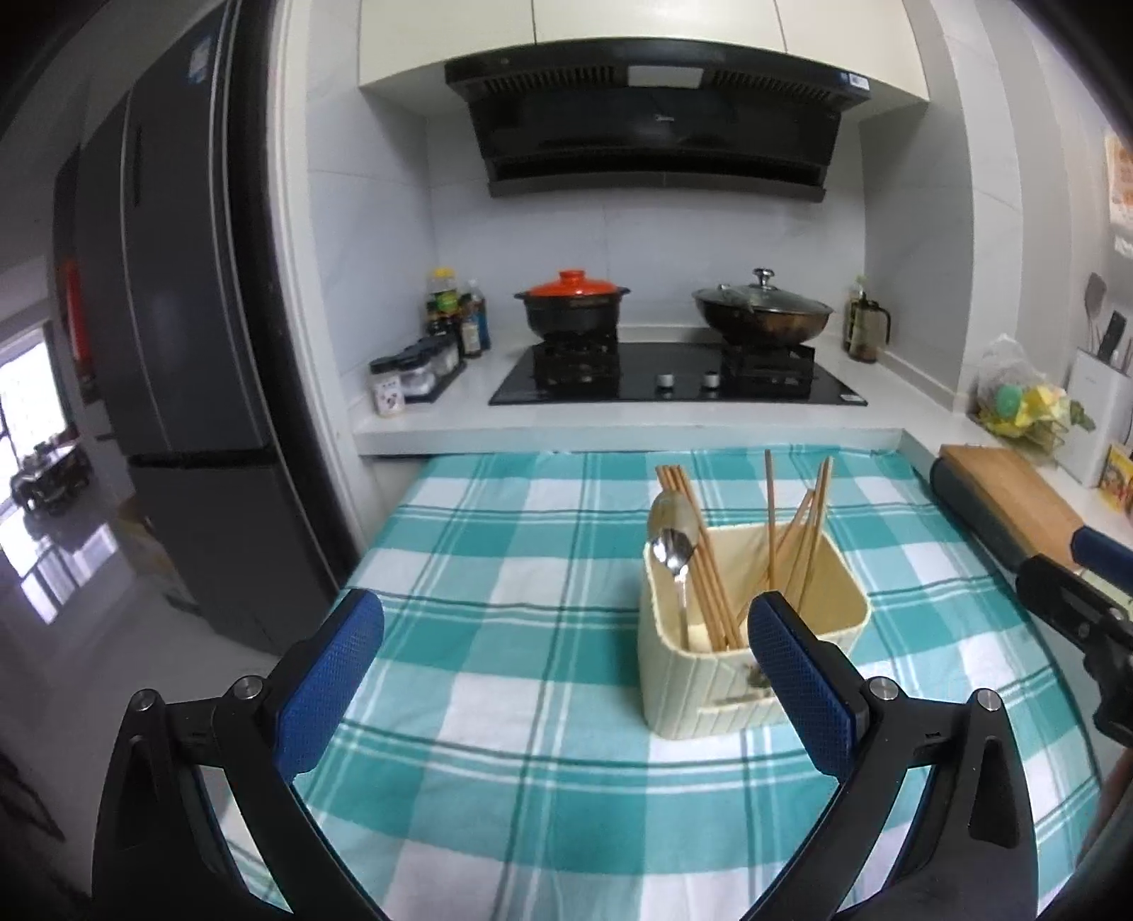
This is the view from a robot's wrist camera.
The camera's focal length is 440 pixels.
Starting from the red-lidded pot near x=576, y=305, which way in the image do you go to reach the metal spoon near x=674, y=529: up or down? down
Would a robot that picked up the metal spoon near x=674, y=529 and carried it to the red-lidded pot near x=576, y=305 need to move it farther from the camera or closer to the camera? farther
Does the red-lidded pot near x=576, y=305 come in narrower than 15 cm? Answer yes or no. no
